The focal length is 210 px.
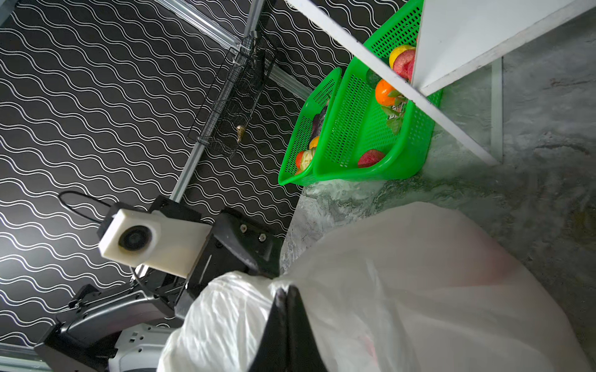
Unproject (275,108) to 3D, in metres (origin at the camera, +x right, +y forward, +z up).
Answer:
(-0.047, 0.829, 0.267)

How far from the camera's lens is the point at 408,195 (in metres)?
0.366

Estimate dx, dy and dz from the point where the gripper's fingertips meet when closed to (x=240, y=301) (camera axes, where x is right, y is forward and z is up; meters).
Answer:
(-0.026, 0.027, -0.016)

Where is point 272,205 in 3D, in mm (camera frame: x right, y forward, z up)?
(-56, 801, -90)

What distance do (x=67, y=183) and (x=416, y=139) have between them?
854mm

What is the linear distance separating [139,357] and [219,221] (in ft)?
1.224

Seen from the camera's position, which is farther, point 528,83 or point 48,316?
point 48,316

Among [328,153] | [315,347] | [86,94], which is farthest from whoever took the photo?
[86,94]

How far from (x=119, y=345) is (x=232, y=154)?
53.9 centimetres

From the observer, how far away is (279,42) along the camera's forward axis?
27.87 inches

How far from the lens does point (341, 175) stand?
15.90 inches

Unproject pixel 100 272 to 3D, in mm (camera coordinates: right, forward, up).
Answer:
(-528, 590, -245)

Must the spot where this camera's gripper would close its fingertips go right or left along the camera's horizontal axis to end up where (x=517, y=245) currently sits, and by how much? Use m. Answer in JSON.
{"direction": "right", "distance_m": 0.249}

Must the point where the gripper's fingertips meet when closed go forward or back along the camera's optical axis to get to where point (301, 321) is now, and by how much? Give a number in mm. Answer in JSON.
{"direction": "back", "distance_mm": 23}

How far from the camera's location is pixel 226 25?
2.369ft

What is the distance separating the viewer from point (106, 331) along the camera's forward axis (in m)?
0.319

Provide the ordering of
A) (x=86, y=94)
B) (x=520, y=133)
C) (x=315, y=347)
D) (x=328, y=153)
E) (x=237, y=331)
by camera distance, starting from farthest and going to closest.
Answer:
(x=86, y=94)
(x=328, y=153)
(x=520, y=133)
(x=237, y=331)
(x=315, y=347)

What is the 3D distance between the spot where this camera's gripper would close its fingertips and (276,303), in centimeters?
1.4

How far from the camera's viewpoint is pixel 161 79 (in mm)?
681

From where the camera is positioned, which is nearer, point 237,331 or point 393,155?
point 237,331

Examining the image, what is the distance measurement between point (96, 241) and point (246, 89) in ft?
2.138

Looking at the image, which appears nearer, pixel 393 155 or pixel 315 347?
pixel 315 347

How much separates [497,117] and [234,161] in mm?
672

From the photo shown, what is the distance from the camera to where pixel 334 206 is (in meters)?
0.555

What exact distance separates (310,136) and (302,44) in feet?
0.987

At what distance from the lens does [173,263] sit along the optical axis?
0.184m

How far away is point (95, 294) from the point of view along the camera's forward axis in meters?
0.341
